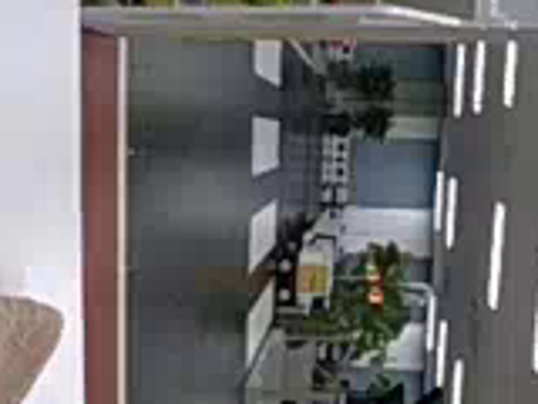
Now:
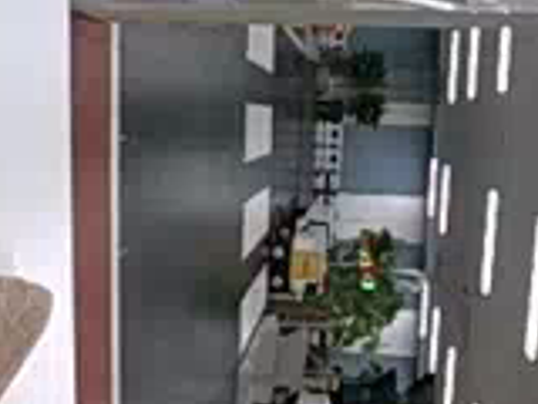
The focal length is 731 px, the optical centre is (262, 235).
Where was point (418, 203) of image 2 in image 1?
[425, 217]
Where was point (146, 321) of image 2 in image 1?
[153, 335]
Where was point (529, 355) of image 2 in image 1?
[537, 369]
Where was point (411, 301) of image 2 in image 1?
[418, 314]
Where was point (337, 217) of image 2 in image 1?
[344, 230]
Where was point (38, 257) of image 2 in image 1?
[49, 276]
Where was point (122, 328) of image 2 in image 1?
[129, 341]
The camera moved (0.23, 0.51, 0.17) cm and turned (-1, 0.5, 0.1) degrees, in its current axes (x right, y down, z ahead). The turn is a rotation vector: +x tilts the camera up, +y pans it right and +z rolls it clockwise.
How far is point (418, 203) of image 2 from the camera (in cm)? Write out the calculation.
In image 1: (425, 217)
Lens distortion: small
Corrected for the turn = (425, 217) rotated by (1, -0.5, -0.1) degrees = (418, 204)
Shift in y = 204 - 203 = 1 px, too small to triangulate
Depth: about 1044.4 cm
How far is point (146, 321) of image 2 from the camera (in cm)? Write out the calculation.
In image 1: (153, 335)
Lens distortion: small
Corrected for the turn = (153, 335) rotated by (1, -0.5, -0.1) degrees = (147, 322)
Shift in x = 147 - 146 = 1 px, too small to triangulate
Depth: about 378.5 cm
